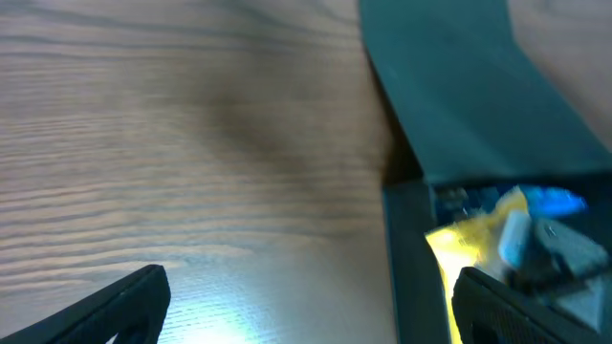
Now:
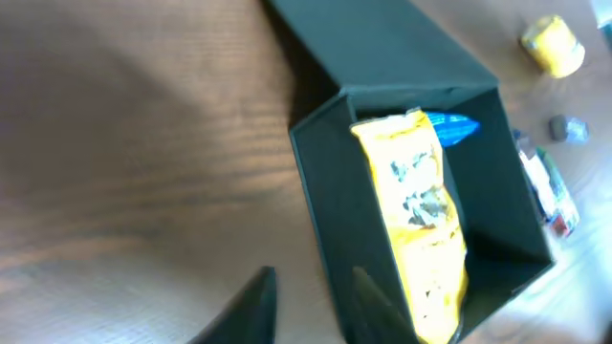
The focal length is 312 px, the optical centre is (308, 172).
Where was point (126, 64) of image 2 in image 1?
[264, 126]
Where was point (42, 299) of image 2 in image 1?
[196, 280]
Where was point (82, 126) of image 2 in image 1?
[231, 170]
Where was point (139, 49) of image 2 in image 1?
[274, 114]
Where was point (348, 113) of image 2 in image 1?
[424, 191]
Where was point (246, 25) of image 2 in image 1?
[356, 91]
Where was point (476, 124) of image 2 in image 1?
[580, 199]
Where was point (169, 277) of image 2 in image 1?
[269, 284]
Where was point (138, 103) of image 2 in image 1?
[267, 155]
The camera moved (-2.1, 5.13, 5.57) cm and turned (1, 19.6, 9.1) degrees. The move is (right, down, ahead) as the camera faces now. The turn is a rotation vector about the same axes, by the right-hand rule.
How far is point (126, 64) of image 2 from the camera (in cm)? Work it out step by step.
In image 1: (264, 126)
Lens distortion: small
Without the rotation = (264, 126) rotated by (-1, -19.6, -9.1) degrees = (138, 144)
Parallax in y = 144 - 64 = 80 px
Pixels from centre = 144 - 172 = -28 px
Depth = (focal length · move down - pixels from centre · move ahead) / parallax = (312 · 5.13 - (-28) · 5.57) / 80 = (1600.56 - (-155.96)) / 80 = 1756.52 / 80 = 22.0 cm
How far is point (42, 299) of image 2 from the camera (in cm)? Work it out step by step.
In image 1: (196, 280)
Lens distortion: small
Without the rotation = (196, 280) rotated by (-1, -19.6, -9.1) degrees = (77, 339)
Parallax in y = 339 - 299 = 40 px
Pixels from centre = 339 - 172 = 167 px
Depth = (focal length · move down - pixels from centre · move ahead) / parallax = (312 · 5.13 - 167 · 5.57) / 40 = (1600.56 - 930.19) / 40 = 670.37 / 40 = 16.8 cm
